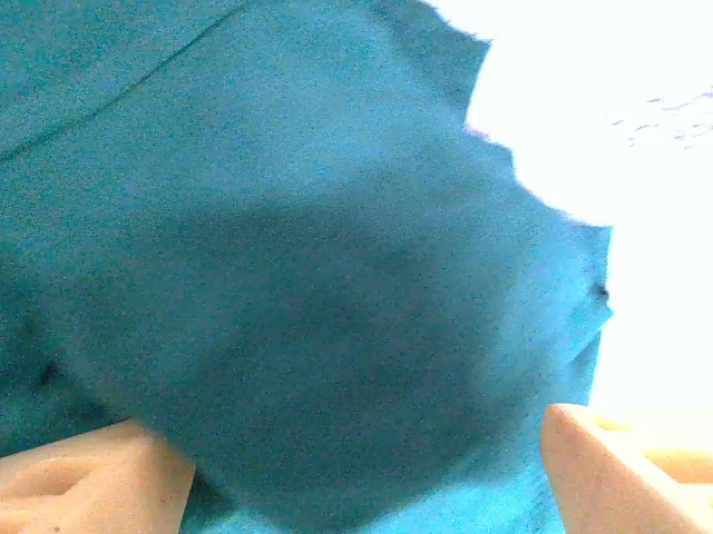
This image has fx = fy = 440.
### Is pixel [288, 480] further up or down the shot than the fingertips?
In the shot, pixel [288, 480] appears further down.

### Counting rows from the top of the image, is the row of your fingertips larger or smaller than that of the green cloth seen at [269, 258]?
The row number is larger for the fingertips.

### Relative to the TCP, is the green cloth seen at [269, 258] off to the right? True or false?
false

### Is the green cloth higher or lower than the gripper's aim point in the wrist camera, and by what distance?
Go 30mm up.

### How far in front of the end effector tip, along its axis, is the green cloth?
Around 21mm forward.

